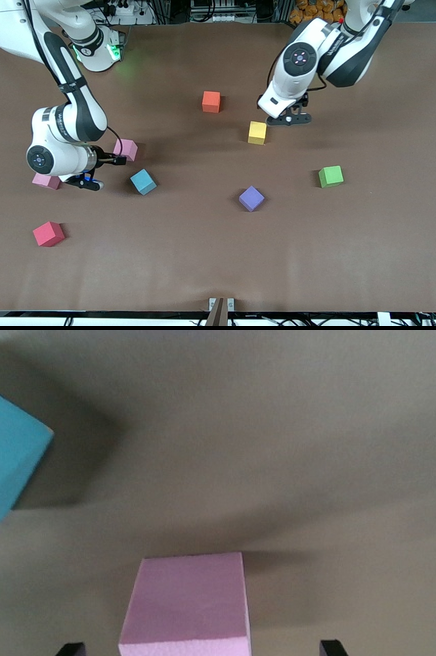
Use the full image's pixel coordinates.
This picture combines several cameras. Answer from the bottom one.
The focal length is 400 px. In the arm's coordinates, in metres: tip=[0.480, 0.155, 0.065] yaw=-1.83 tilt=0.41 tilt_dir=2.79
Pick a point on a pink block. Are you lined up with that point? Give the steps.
Pink block: pixel (190, 633)
Where the gripper would land: (215, 544)
Error right in the image: about -0.008 m
Error up in the image: about -0.007 m
Image right, in the arm's axes = (cos(yaw), sin(yaw)) = (cos(-1.83), sin(-1.83)) = (-0.256, -0.967)
Image up, in the arm's axes = (-sin(yaw), cos(yaw)) = (0.967, -0.256)
Move = error right * image right + error up * image up = -0.008 * (-0.256, -0.967) + (-0.007) * (0.967, -0.256) = (-0.005, 0.010) m
Goal = tip + move = (0.480, 0.155) + (-0.005, 0.010) = (0.475, 0.165) m
Length of the move = sqrt((-0.005)^2 + 0.010^2) = 0.011 m
Lined up (within 0.02 m)? 0.011 < 0.02, so yes
